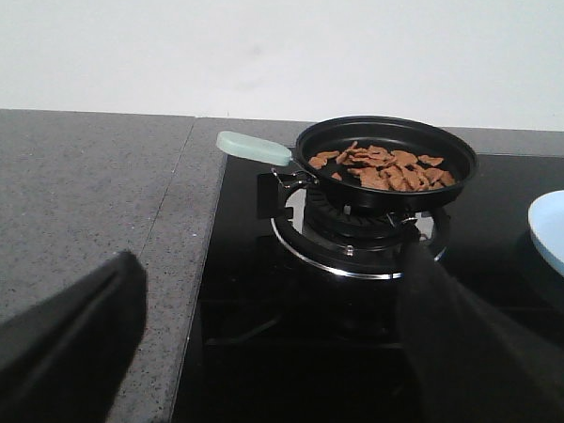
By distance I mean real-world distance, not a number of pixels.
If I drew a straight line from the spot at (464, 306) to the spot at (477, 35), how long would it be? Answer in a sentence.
The estimated distance from the spot at (477, 35) to the spot at (464, 306) is 64.0 cm.
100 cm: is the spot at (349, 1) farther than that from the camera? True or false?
false
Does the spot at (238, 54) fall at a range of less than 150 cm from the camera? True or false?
true
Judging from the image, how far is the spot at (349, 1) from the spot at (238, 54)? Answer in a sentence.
The distance from the spot at (349, 1) to the spot at (238, 54) is 16.6 cm.
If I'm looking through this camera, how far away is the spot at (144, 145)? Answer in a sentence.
The depth of the spot at (144, 145) is 60.4 cm.
